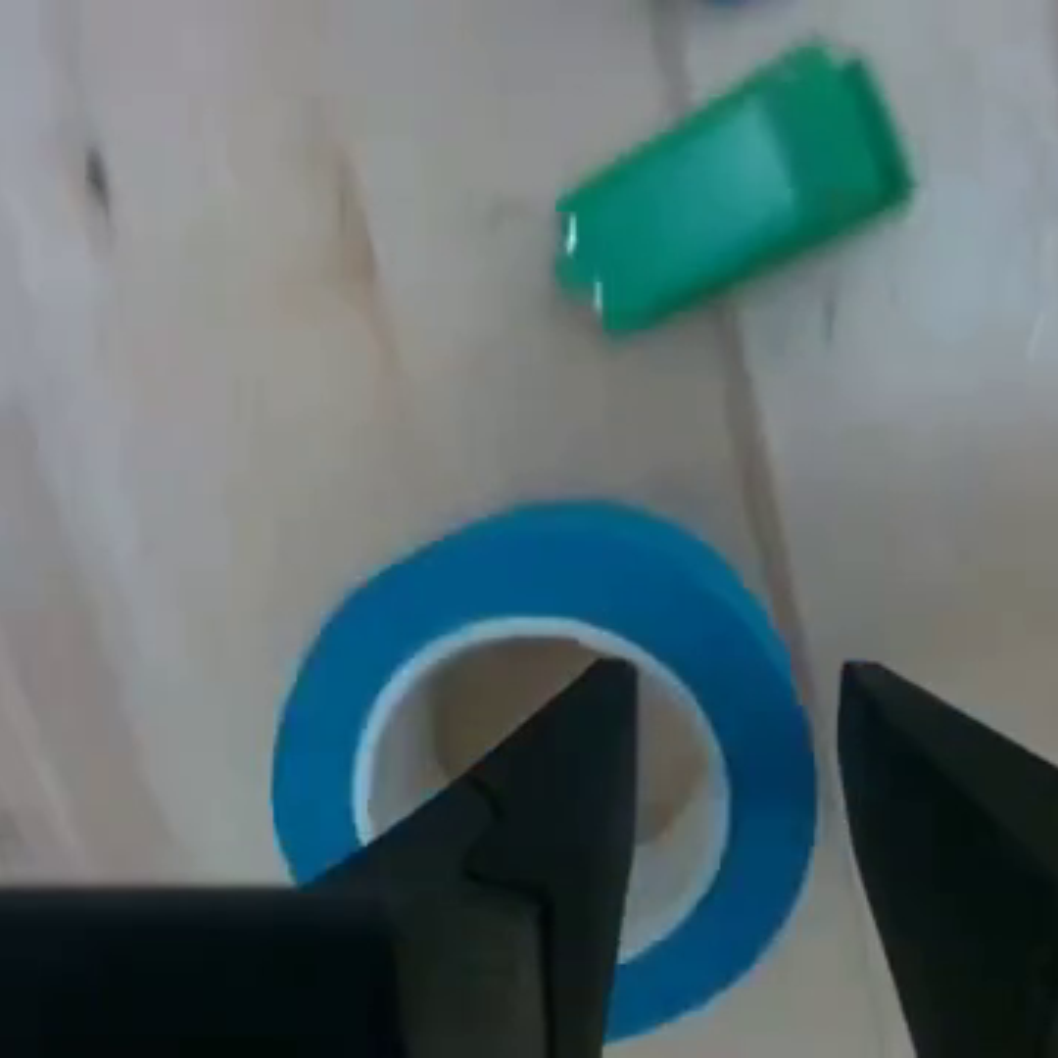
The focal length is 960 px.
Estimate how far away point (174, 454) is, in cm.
12.9
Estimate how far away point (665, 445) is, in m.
0.12
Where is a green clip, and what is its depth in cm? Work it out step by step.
Pixel: (777, 166)
Opposite edges: (559, 280), (883, 107)
Apparent size = sqrt((883 - 559)**2 + (280 - 107)**2) = 367 px
True size ~ 3.9 cm
Depth = focal length * true size / apparent size = 960 * 3.9 / 367 = 10.2 cm
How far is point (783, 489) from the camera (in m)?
0.12
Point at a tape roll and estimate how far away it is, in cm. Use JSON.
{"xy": [580, 571], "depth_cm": 10.7}
